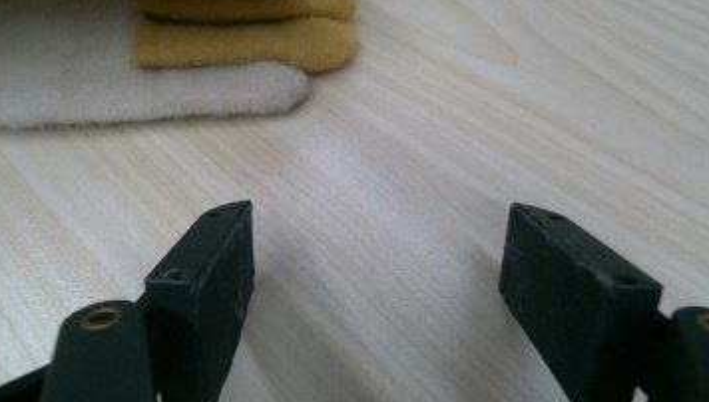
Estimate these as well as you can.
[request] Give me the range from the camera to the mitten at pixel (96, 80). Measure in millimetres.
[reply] 128 millimeters
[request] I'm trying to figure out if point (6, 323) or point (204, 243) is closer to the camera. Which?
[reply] point (204, 243)
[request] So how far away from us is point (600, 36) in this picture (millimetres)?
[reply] 150 millimeters
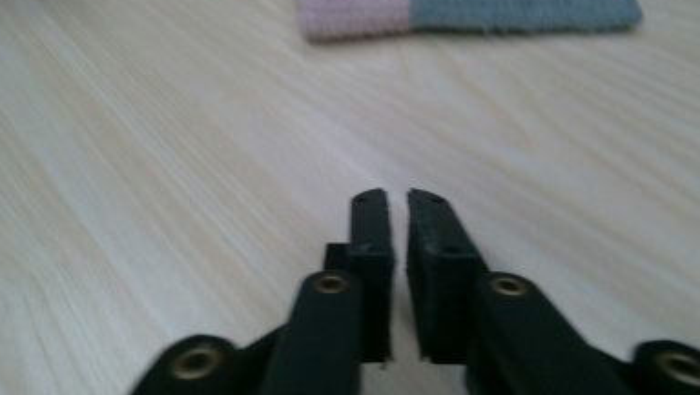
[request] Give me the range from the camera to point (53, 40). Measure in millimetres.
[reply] 188 millimeters
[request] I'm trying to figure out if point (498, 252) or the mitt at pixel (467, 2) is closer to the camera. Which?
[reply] point (498, 252)
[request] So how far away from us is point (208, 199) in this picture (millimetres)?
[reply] 141 millimeters
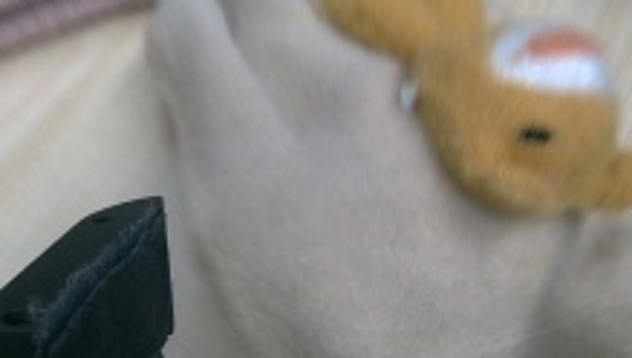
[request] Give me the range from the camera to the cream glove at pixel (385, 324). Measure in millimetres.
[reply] 94 millimeters
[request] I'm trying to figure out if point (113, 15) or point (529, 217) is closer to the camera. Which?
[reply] point (529, 217)
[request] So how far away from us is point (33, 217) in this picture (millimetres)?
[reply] 153 millimeters
